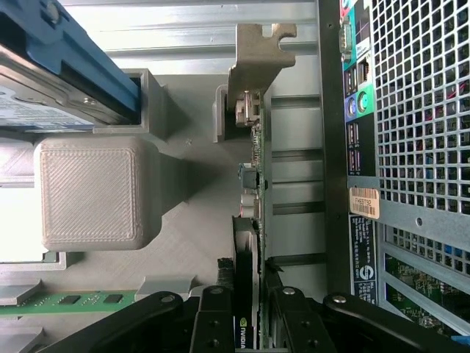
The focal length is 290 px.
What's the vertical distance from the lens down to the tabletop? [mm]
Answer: roughly 216 millimetres
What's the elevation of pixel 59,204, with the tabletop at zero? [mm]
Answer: roughly 144 millimetres
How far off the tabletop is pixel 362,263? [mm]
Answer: roughly 16 millimetres
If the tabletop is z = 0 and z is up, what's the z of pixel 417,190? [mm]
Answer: roughly 88 millimetres
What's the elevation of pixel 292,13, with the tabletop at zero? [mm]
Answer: roughly 0 millimetres
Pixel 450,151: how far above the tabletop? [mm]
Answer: roughly 109 millimetres
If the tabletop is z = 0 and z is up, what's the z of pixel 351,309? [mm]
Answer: roughly 125 millimetres
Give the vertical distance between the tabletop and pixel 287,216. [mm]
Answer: roughly 0 millimetres
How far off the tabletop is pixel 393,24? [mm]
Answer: roughly 77 millimetres
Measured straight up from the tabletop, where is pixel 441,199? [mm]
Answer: roughly 103 millimetres
